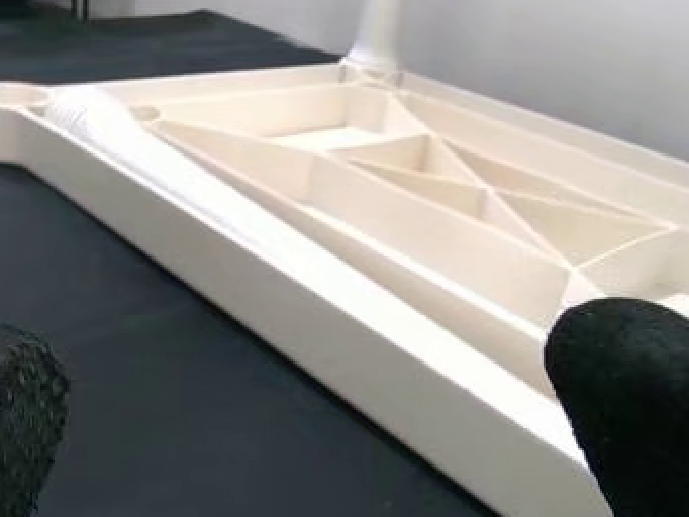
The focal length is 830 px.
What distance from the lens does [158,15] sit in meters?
0.996

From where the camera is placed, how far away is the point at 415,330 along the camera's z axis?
0.292 m

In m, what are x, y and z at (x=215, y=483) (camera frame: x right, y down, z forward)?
(-0.041, 0.071, 0.256)

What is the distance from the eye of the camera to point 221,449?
271 millimetres

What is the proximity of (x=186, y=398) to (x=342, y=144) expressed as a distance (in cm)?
32.0

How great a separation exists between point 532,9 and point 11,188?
47.7 centimetres

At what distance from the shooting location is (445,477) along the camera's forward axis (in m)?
0.276

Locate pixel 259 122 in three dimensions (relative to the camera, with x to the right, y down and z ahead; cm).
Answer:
(-5.8, -9.2, 55.4)

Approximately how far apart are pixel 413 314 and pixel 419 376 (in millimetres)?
31

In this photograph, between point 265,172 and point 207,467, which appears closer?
point 207,467

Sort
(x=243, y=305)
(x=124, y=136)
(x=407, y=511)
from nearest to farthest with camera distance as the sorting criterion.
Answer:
(x=407, y=511)
(x=243, y=305)
(x=124, y=136)

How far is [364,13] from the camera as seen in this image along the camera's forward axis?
0.671m

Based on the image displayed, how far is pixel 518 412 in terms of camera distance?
0.258 m

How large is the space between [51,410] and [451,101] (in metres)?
0.565

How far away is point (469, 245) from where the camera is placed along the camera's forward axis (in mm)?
400

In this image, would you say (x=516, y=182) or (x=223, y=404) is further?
(x=516, y=182)

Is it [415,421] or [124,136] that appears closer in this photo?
[415,421]

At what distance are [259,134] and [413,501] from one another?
34.5 cm

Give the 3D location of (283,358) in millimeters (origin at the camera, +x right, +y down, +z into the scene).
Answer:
(-25, 40, 327)

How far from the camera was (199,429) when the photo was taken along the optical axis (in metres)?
0.279

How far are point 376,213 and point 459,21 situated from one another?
0.391m

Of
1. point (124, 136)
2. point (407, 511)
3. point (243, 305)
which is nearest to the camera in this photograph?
point (407, 511)

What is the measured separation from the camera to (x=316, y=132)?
603mm
